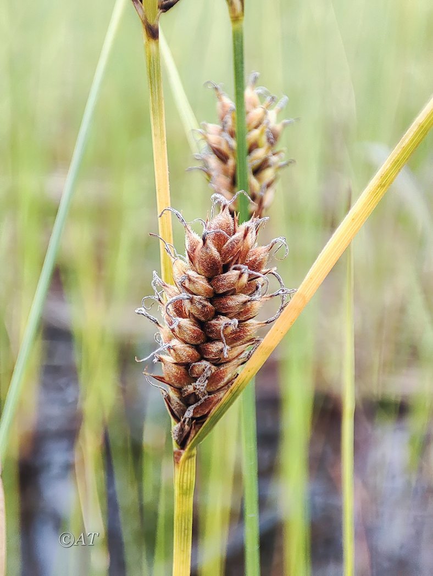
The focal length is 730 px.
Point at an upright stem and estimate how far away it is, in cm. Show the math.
Location: (159, 142)
Edges: (152, 25), (168, 281)
Size in the image = sqrt((168 - 152)**2 + (281 - 25)**2) = 256 px
Real size ~ 2.9 cm
Distance = focal length * real size / size in the image = 730 * 2.9 / 256 = 8.3 cm
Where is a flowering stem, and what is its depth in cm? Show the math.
Location: (240, 116)
Edges: (237, 19), (243, 219)
Size in the image = sqrt((243 - 237)**2 + (219 - 19)**2) = 200 px
Real size ~ 2.5 cm
Distance = focal length * real size / size in the image = 730 * 2.5 / 200 = 9.1 cm
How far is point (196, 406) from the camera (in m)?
0.082
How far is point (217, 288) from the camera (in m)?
0.079
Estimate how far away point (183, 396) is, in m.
0.083
